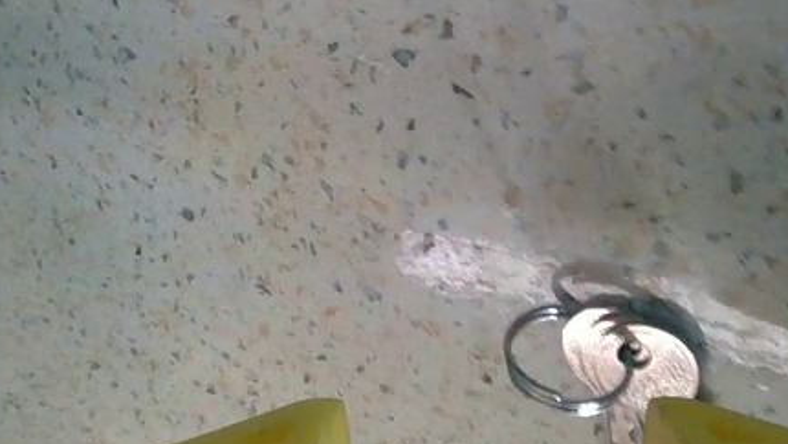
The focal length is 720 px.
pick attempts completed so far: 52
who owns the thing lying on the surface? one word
Unknown

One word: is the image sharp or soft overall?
Soft

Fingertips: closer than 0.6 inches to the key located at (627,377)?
No.

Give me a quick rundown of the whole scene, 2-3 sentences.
A metal key on a split ring lies on a pale speckled surface, toward the lower right. A rough whitish streak runs across the surface behind it. Two yellow gripper fingertips poke in at the bottom edge, and the rest of the surface is clear.

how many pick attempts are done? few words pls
52 pick attempts

